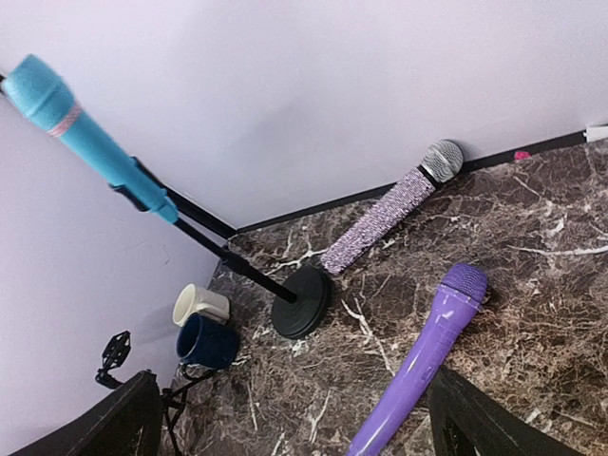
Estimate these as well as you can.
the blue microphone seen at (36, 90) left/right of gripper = left
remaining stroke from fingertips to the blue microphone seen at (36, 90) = 145 mm
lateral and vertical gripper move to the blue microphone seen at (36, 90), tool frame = left: 200 mm; up: 105 mm
